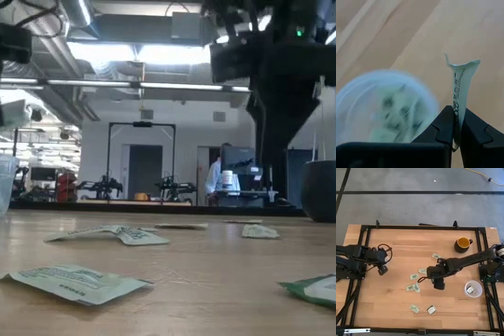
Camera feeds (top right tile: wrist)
Tell me the distance from the camera to pixel 396,23.

approximately 243 mm

Measure the straight-line distance from pixel 479,39 to pixel 343,81.

approximately 219 mm

Tell me how far it is between pixel 396,23 and pixel 376,39.

approximately 40 mm

Q: distance between pixel 364,8 and pixel 455,20?

approximately 146 mm

